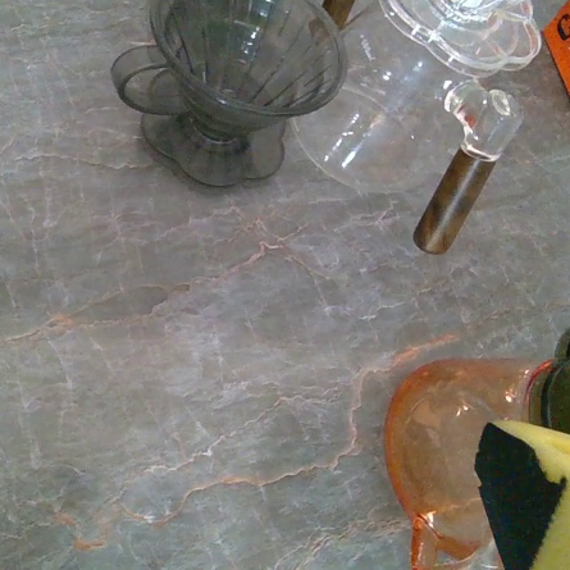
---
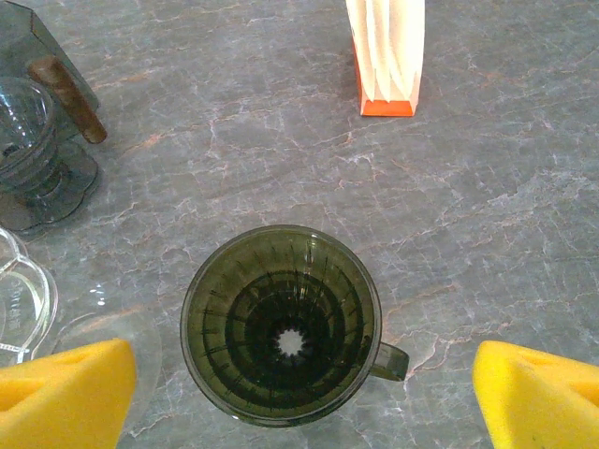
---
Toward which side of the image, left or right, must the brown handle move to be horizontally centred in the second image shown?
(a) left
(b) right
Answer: b
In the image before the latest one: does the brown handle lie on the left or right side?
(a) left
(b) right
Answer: b
